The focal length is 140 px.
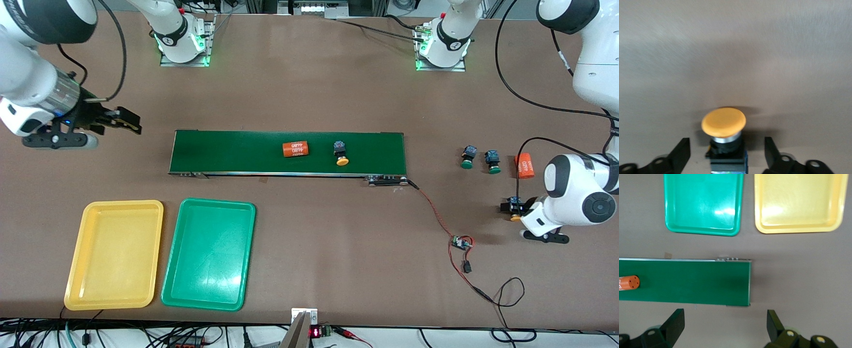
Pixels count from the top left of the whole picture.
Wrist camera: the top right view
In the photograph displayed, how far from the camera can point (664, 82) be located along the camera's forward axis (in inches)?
5.50

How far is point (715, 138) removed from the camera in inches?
4.83

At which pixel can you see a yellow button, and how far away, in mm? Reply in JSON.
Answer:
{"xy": [724, 123], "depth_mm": 124}

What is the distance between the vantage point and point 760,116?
14.4cm

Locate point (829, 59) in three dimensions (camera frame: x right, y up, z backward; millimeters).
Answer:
(81, 25, -122)

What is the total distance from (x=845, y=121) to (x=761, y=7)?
0.441 feet

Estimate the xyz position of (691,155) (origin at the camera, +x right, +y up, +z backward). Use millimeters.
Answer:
(-54, -80, -167)

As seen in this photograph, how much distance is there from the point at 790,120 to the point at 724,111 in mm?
68

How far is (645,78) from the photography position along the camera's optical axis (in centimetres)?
14.0

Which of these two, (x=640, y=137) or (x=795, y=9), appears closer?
(x=795, y=9)

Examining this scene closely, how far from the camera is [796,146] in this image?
0.501 feet

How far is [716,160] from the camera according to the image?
0.428 ft

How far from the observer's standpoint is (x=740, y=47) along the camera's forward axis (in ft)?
0.409

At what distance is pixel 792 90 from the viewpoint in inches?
5.25

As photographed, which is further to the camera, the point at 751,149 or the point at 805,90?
the point at 751,149

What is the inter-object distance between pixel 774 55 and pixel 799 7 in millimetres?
41

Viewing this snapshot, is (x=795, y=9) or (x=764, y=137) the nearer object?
(x=795, y=9)

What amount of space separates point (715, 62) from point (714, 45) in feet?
0.050
